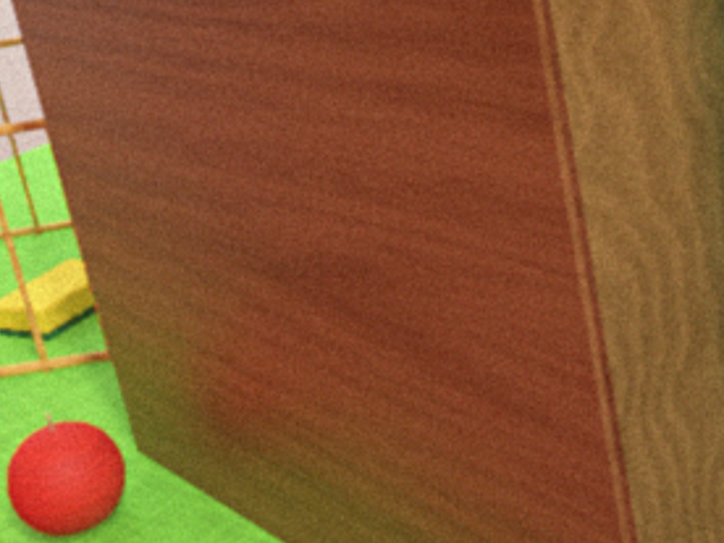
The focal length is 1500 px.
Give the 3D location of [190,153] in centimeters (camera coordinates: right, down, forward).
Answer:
(-8.3, -5.7, 72.5)

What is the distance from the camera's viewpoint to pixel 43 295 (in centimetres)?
116.7

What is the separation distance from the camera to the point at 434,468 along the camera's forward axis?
644 mm

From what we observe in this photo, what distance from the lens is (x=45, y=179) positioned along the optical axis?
1569 mm

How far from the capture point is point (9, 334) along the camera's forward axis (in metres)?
1.170

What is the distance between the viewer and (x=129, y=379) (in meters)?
0.909

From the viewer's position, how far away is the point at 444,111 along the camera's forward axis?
21.19 inches

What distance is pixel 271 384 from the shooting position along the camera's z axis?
0.747 metres

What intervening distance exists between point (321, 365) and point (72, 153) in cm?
23.9

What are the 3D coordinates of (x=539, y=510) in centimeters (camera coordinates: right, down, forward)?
(6.9, 9.3, 58.7)

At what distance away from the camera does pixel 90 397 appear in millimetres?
1036

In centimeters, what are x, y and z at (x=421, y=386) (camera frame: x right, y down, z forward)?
(2.5, 4.8, 62.7)

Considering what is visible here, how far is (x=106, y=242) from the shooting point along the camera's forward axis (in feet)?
2.818
